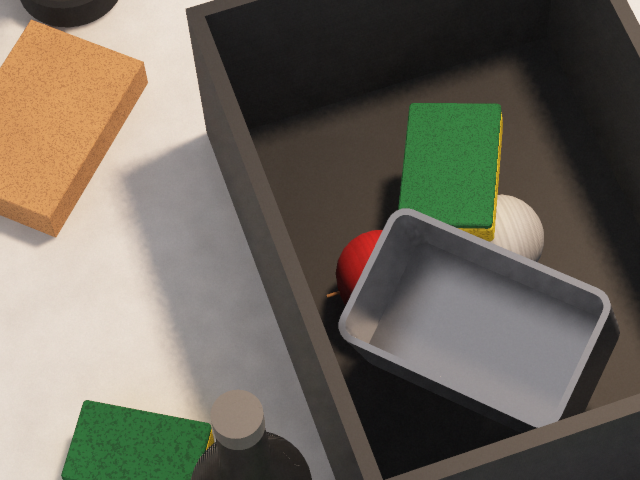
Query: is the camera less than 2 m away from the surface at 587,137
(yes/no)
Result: yes
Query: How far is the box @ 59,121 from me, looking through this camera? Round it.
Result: 1.5 m, roughly.
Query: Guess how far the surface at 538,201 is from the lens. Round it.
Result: About 1.4 m.
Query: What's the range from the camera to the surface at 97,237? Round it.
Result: 1.5 m or so.
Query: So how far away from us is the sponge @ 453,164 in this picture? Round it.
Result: The camera is 1.4 m from the sponge @ 453,164.
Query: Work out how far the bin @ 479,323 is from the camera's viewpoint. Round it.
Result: It's 1.3 m away.
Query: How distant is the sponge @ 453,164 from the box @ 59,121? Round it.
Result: Roughly 0.3 m in a straight line.
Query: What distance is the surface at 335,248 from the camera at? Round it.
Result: Maybe 1.4 m.
